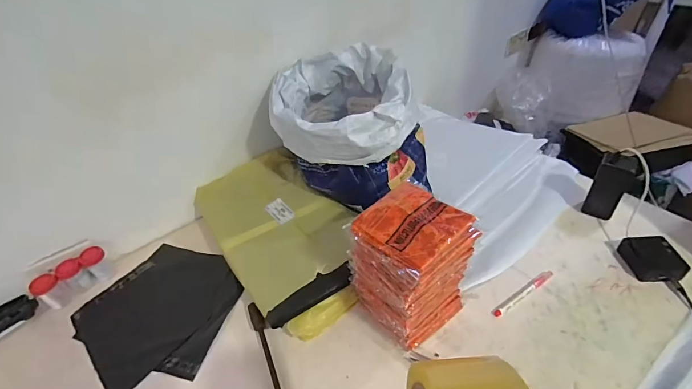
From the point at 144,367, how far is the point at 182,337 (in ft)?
0.227

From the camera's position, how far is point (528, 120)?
1333 mm

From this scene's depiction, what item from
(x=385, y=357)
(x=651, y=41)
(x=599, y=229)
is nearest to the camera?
(x=385, y=357)

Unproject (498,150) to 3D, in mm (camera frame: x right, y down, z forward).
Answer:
(407, -116, 967)

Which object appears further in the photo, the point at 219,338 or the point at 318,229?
the point at 318,229

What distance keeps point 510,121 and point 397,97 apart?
0.905 meters

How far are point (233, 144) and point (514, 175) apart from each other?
67.7 centimetres

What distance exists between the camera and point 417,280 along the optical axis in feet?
1.481

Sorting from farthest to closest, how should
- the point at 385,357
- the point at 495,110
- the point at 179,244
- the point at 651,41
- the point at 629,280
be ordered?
1. the point at 651,41
2. the point at 495,110
3. the point at 179,244
4. the point at 629,280
5. the point at 385,357

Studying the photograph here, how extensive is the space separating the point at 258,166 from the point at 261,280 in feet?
1.028

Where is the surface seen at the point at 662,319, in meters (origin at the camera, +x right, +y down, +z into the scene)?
(0.514, 0.203, 0.593)

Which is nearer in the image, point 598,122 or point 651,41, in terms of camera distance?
point 598,122

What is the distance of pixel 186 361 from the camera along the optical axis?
1.976 feet

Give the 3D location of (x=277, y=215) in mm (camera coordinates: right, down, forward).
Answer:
(-145, 45, 763)

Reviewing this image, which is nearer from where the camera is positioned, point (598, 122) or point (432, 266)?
point (432, 266)

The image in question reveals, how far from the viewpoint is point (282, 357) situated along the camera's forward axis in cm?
58.5

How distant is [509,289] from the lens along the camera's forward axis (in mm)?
645

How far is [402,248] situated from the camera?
0.477m

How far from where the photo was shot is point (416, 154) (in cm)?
76.9

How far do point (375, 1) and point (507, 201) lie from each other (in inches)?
27.78

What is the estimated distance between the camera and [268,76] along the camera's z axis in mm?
810

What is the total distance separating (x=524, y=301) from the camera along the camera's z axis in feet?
2.060

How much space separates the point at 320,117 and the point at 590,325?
721mm
